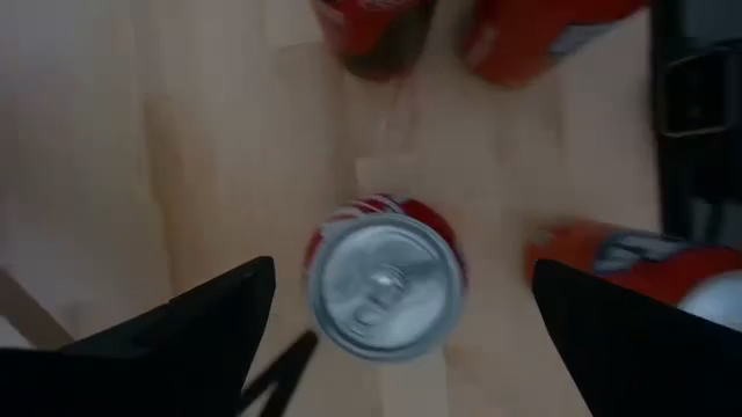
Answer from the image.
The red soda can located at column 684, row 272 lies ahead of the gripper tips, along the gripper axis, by 0.02 m.
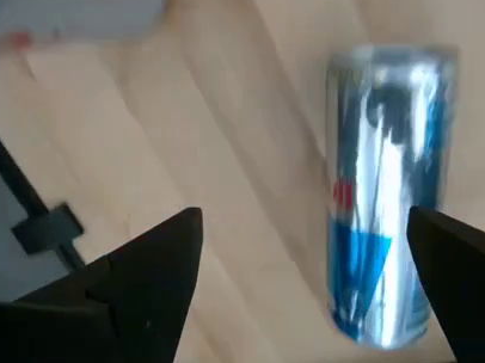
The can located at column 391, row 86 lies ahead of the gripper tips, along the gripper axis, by 0.04 m.
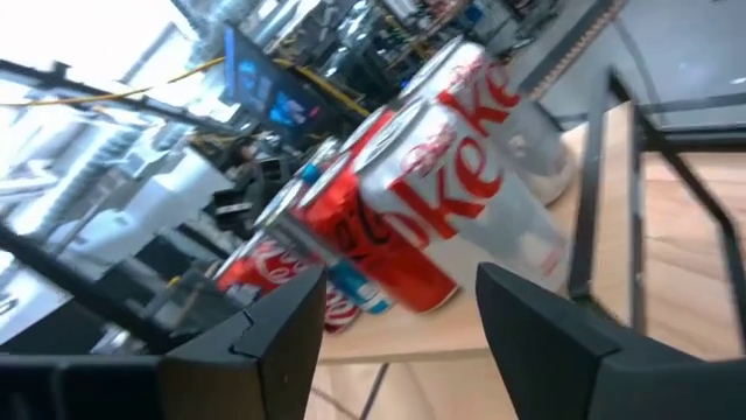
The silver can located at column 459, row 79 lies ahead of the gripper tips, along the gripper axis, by 0.15 m.
